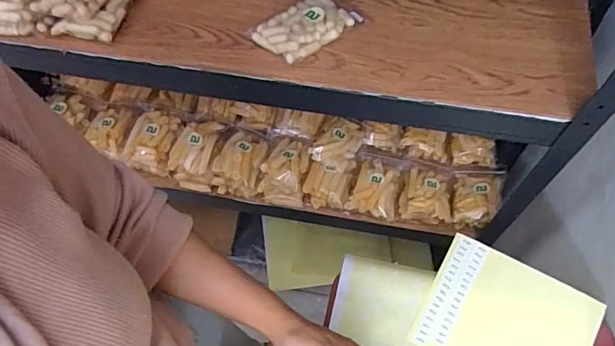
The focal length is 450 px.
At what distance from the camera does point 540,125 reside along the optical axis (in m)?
0.539

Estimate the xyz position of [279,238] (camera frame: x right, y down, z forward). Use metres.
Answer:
(-0.077, 0.184, 1.249)

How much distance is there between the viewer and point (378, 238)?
1.211m

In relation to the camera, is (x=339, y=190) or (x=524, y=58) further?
(x=339, y=190)

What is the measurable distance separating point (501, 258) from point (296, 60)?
15.11 inches

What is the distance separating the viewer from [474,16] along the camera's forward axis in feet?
2.013

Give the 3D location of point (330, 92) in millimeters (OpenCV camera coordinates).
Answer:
(30, -99, 567)

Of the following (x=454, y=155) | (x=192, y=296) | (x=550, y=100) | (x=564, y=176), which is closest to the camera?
(x=192, y=296)

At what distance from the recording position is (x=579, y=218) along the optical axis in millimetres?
731

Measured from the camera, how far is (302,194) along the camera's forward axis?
2.810 feet

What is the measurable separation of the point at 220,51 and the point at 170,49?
67 millimetres

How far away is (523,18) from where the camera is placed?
2.006ft

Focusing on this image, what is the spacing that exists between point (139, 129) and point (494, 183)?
2.228 feet

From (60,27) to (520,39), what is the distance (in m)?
0.593

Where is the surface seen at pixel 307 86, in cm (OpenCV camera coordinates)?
(0.1, -10.6, 56.5)

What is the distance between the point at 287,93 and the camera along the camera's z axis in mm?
581

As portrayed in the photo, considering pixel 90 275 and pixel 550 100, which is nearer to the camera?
pixel 90 275

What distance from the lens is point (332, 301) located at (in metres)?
0.612

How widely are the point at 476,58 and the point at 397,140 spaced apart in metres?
0.355

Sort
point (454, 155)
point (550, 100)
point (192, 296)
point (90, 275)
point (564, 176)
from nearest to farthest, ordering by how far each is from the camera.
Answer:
1. point (90, 275)
2. point (192, 296)
3. point (550, 100)
4. point (564, 176)
5. point (454, 155)

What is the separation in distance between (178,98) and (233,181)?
0.226 meters

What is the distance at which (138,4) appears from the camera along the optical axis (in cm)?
63.9

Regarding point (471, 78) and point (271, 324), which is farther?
point (471, 78)
